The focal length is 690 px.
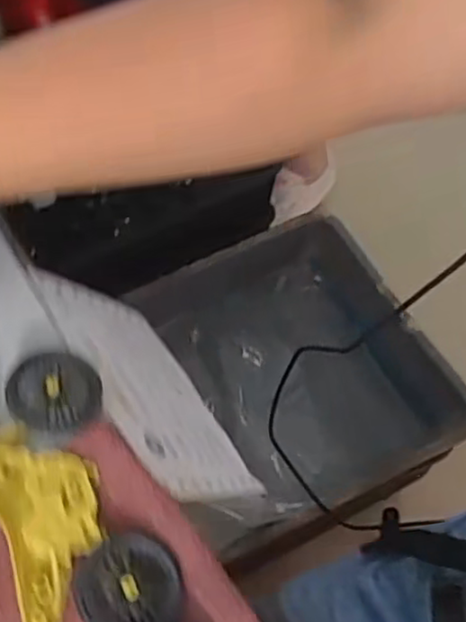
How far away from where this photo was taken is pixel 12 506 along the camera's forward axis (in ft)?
0.80

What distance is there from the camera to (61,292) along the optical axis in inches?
12.93

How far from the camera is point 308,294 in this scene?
3.393 feet

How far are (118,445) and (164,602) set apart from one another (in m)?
0.06

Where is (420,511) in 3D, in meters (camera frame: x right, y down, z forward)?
(0.270, 0.298, 1.016)

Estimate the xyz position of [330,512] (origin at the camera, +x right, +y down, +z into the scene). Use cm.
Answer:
(11.0, 23.4, 78.4)

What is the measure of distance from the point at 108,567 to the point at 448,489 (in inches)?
34.64

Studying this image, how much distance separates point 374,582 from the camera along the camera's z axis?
0.44 m

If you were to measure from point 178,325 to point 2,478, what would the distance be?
0.76 metres

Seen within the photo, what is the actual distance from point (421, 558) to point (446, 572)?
0.02 metres

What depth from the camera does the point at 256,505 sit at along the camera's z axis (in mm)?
826

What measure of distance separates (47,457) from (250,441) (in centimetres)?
71.5

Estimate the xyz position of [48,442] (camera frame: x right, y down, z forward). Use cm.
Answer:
(-7.2, 5.2, 25.8)

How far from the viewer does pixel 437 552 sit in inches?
16.79

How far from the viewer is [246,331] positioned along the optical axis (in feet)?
3.33

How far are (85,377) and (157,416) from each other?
0.162 feet

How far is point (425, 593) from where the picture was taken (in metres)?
0.41

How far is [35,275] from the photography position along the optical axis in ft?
1.04
